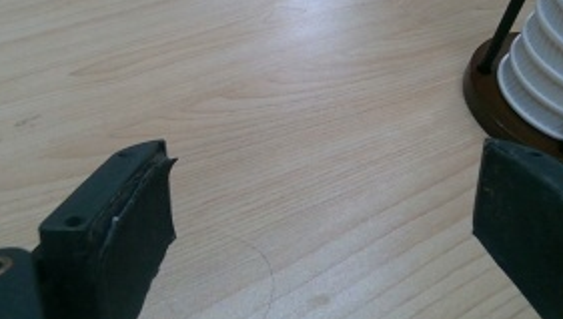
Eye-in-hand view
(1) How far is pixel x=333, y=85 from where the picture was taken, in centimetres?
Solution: 25.6 centimetres
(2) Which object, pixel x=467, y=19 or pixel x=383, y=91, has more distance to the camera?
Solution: pixel x=467, y=19
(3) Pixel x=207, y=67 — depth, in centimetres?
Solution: 26.0 centimetres
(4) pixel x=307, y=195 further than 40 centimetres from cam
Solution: no
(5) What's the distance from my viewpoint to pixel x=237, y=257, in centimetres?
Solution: 19.2 centimetres
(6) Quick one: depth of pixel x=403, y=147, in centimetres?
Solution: 23.2 centimetres
